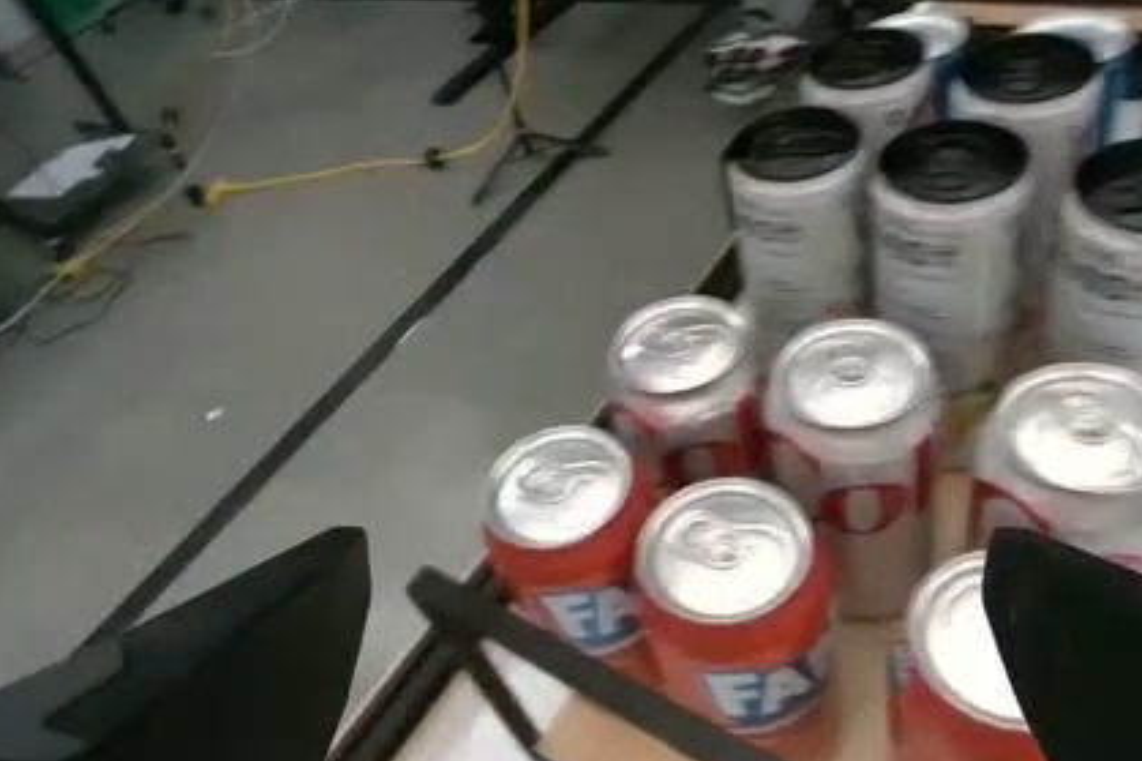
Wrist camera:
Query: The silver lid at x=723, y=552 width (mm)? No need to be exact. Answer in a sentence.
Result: From the image, the width of the silver lid at x=723, y=552 is estimated at 54 mm.
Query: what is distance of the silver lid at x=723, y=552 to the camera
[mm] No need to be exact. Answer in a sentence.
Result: The depth at the silver lid at x=723, y=552 is 280 mm.
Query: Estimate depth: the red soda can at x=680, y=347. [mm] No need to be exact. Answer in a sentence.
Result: The red soda can at x=680, y=347 sits 348 mm from the camera.
